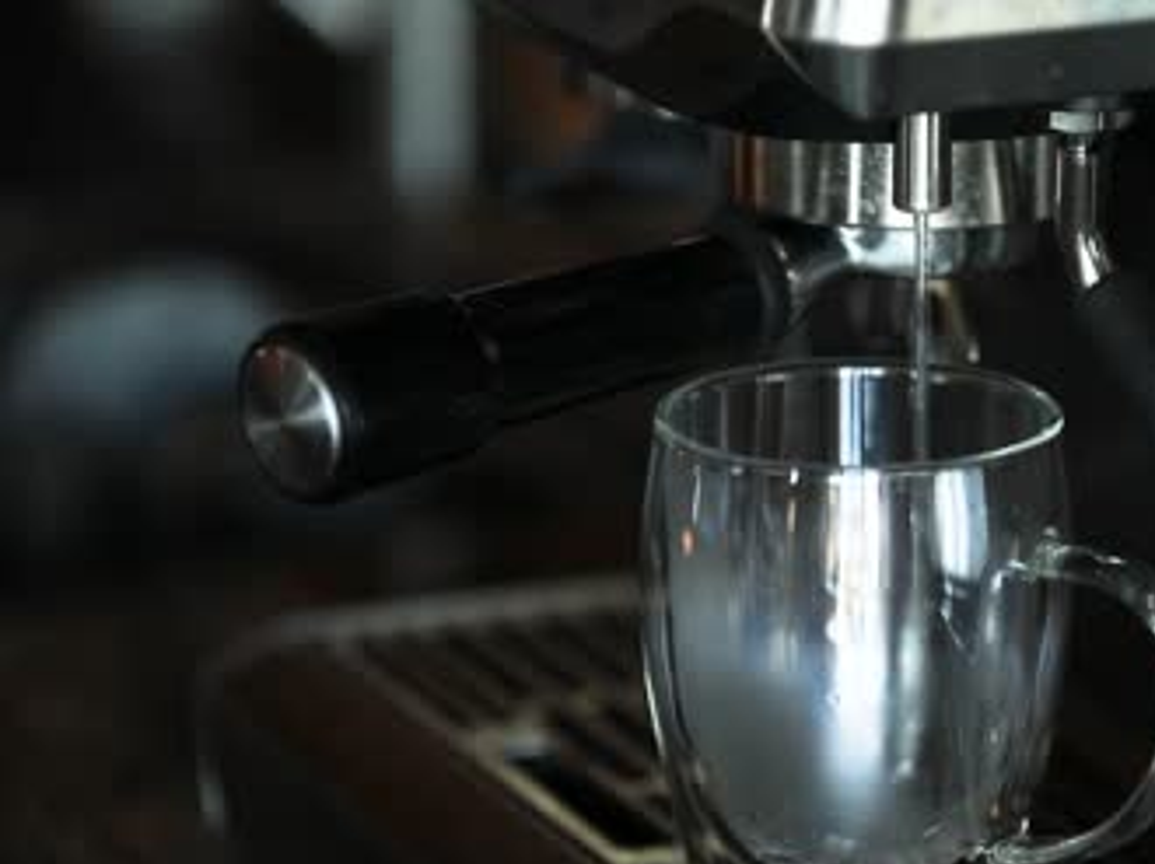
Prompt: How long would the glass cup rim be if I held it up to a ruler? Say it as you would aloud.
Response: Eight centimetres

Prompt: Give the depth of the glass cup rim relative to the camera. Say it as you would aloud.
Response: Ninety-one centimetres

